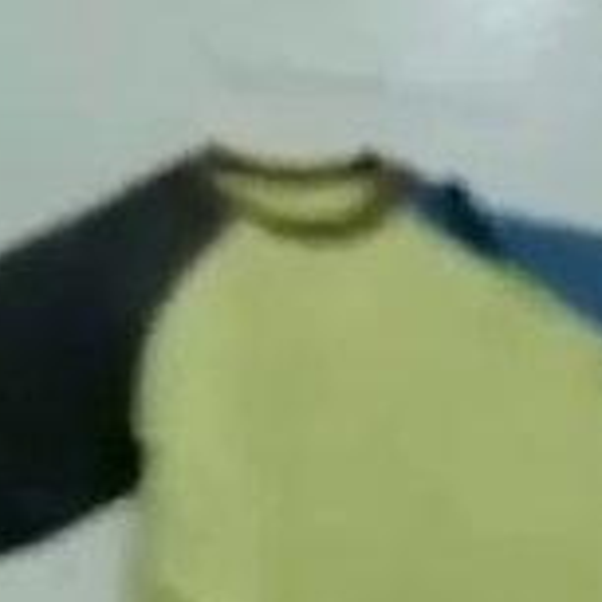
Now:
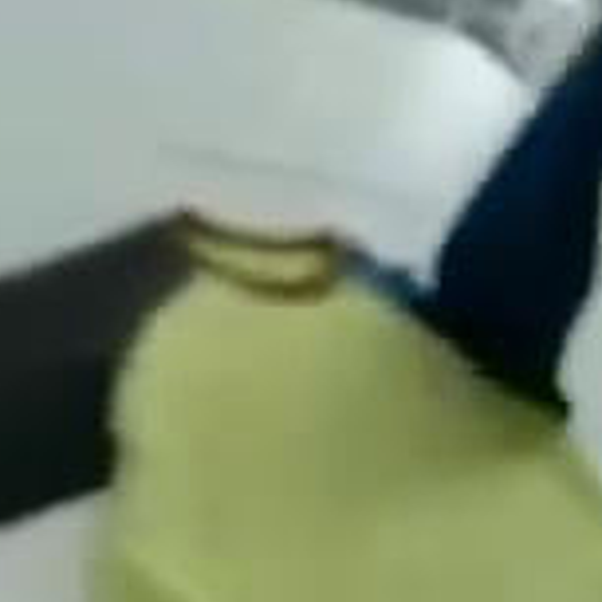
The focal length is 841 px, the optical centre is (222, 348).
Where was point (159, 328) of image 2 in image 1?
[190, 289]
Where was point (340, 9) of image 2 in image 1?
out of view
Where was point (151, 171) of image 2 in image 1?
[187, 98]
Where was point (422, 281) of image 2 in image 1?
[476, 198]
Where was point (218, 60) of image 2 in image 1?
out of view
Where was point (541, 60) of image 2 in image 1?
out of view
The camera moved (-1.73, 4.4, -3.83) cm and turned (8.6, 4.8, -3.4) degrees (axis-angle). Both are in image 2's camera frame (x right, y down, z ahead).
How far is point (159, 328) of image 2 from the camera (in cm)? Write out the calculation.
In image 1: (190, 289)
Lens distortion: small
With the camera's turn undone = (190, 289) rotated by (-8.6, -4.8, 3.4) degrees = (119, 412)
Shift in y = 412 - 328 = 84 px
Pixels from centre = 412 - 348 = 64 px
Depth = (focal length · move down - pixels from centre · move ahead) / shift = (841 · 4.4 - 64 · (-3.83)) / 84 = (3700.4 - (-245.12)) / 84 = 3945.52 / 84 = 47.0 cm
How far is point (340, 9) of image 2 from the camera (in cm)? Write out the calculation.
In image 1: out of view, so can't triangulate
Depth ≈ 119.5 cm
